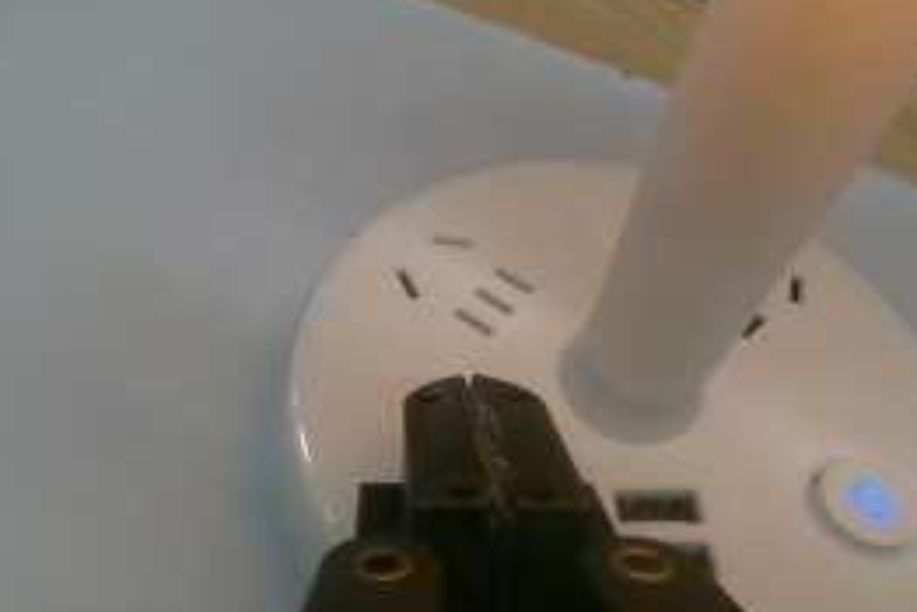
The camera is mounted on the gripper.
> how wide the round button is?
[a] 35 millimetres [b] 16 millimetres
b
> what is distance of the round button to the camera
[a] 116 millimetres [b] 240 millimetres
a
